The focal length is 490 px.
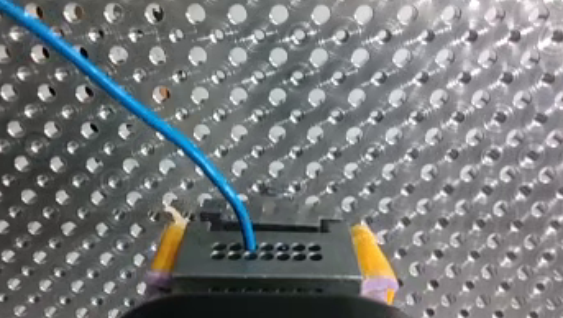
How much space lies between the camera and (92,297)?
0.298 m

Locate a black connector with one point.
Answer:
(265,251)

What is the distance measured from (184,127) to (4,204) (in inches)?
4.59

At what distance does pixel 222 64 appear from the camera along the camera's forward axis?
248 millimetres

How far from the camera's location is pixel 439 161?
10.42 inches

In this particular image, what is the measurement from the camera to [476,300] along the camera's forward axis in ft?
0.975

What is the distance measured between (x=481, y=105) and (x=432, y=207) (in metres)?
0.060

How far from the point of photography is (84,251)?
0.287 metres

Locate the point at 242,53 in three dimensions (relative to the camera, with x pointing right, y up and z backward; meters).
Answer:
(-0.020, 0.053, -0.246)

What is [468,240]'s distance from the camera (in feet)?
0.923

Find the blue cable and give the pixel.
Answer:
(109, 87)

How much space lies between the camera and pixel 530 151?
0.860 feet

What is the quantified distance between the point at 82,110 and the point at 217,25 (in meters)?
0.085

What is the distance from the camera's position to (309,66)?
24.8 cm

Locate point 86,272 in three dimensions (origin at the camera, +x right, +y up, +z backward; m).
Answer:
(-0.117, -0.069, -0.292)

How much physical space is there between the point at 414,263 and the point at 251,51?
152mm
